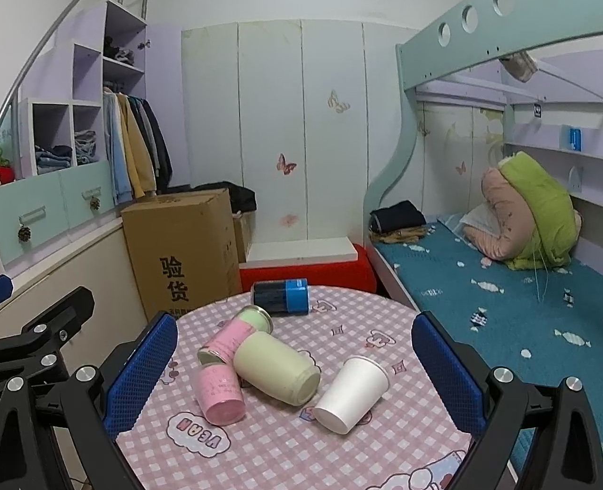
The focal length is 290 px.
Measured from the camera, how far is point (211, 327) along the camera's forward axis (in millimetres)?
544

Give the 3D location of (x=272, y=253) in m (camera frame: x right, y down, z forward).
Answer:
(-0.171, 0.047, 1.716)

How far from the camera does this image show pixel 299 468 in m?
0.263

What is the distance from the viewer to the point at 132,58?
51.05 inches

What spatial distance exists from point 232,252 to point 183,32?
4.783 ft

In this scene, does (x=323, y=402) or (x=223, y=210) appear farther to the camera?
(x=223, y=210)

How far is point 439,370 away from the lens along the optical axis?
0.087 metres

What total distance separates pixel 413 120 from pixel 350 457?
6.025 ft

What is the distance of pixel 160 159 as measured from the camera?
1.481m

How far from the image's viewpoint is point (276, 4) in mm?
1375

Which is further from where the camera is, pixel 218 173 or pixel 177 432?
pixel 218 173

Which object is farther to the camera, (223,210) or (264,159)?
(264,159)

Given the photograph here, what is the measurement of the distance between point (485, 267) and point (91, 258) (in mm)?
1758

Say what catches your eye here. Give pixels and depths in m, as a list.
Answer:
- pink checked tablecloth [293,468]: 0.265 m
- pale-green cup [276,369]: 0.351 m

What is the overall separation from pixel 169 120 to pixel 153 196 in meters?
0.510

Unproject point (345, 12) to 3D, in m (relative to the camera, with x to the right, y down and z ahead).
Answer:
(0.298, -1.472, 1.410)

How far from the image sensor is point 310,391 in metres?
0.359

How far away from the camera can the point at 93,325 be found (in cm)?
86.6
